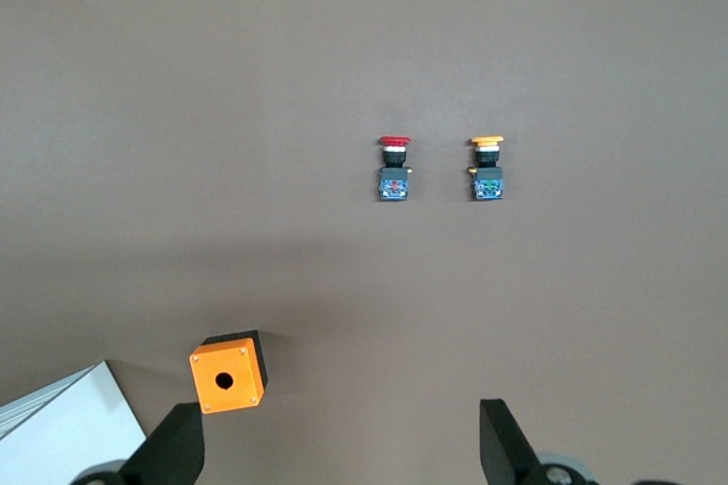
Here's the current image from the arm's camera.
<question>If you want to line up with the red cap at (x=391, y=141), is it a left or a right move?</question>
<answer>Right.</answer>
<question>What is the vertical displacement of the red cap at (x=391, y=141) from the gripper axis in the gripper's frame?</question>
<answer>Up by 0.13 meters.</answer>
